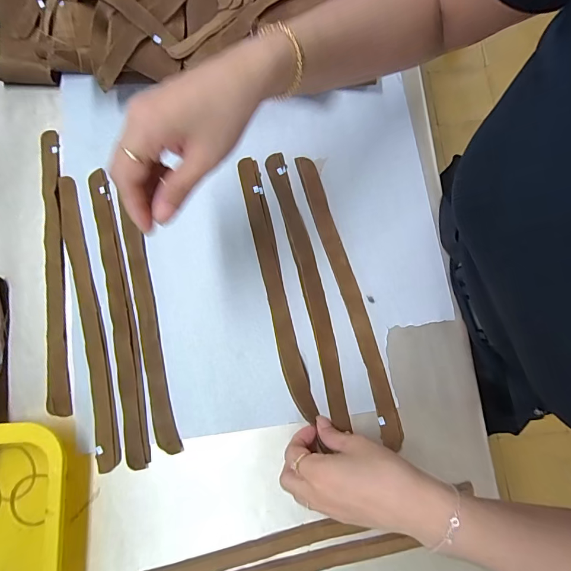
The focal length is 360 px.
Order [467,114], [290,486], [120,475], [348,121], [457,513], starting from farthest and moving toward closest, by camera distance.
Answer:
[467,114]
[348,121]
[120,475]
[290,486]
[457,513]

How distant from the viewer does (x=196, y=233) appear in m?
0.40

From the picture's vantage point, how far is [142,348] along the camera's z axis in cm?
38.0

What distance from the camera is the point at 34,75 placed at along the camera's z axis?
0.44 metres

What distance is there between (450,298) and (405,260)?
0.06 m

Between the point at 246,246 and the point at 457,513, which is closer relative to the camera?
the point at 457,513

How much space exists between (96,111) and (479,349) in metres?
0.51

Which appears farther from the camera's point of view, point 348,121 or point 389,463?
point 348,121

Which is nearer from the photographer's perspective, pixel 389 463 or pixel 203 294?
pixel 389 463

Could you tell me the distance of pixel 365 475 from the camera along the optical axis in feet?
0.92

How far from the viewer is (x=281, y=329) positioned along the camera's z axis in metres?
0.38

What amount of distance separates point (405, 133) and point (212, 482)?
42.7cm

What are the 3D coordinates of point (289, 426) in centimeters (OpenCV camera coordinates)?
(0.5, 14.4, 36.8)

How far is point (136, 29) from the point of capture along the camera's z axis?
0.39 m

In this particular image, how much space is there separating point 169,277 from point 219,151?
0.18m

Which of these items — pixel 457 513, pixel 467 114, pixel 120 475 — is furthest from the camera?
pixel 467 114

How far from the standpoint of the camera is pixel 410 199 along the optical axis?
40.3 centimetres

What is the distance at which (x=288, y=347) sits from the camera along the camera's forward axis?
38.1cm

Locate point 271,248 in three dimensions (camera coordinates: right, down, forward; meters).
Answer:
(-0.014, -0.040, 0.396)

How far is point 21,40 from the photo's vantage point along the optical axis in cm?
44.5

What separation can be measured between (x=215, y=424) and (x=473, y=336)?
0.28 m

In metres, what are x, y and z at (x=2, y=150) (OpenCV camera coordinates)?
(-0.329, -0.156, 0.429)

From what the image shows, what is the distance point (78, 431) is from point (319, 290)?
0.29m
